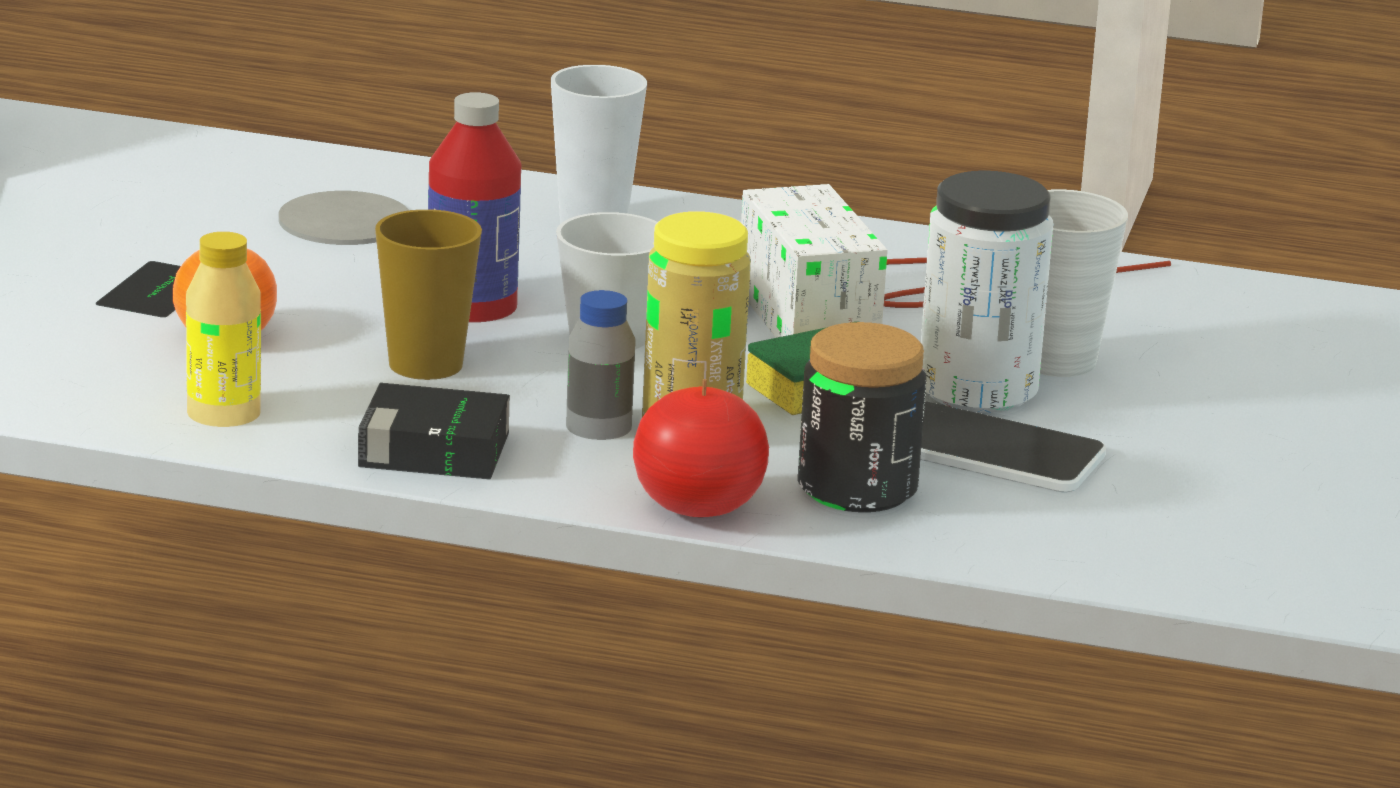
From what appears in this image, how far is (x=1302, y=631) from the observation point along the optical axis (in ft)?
7.672

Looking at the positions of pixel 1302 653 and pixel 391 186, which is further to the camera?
pixel 391 186

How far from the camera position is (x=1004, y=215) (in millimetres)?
2543

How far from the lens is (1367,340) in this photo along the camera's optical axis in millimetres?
2744

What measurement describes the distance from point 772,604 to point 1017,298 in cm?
114.0

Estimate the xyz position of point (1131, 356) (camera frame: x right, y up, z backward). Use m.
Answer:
(0.296, 0.026, -2.700)

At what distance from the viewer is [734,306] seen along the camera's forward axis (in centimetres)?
249.8

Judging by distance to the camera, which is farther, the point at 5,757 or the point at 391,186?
the point at 5,757

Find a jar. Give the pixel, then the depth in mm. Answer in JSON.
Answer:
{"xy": [696, 305], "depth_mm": 2487}

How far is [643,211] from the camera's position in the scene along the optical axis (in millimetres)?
2901

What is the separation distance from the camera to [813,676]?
139.54 inches

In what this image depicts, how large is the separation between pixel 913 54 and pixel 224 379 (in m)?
2.680

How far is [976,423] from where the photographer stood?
256.7cm

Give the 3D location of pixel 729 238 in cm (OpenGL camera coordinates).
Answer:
(1.9, 9.8, -248.6)

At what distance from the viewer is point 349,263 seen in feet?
9.137

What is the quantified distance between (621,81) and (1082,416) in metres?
0.466

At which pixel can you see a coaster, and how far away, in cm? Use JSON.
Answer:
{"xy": [337, 216], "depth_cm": 285.4}

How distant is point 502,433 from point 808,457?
7.89 inches

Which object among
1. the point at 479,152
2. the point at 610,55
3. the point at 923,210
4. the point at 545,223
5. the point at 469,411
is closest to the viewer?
the point at 469,411
